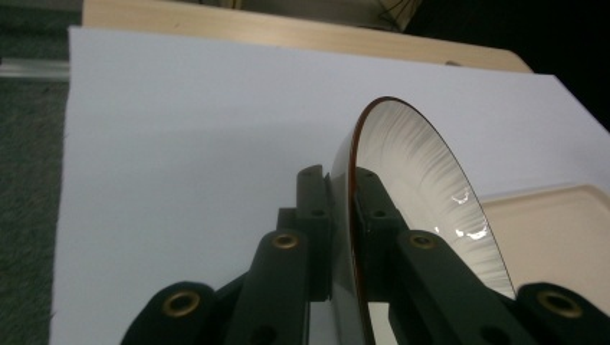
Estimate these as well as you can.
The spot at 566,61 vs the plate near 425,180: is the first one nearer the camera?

No

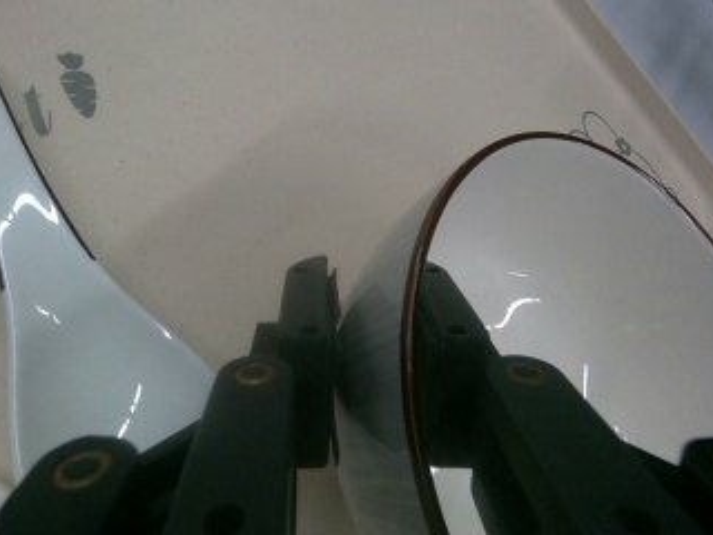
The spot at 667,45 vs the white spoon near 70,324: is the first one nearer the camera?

No

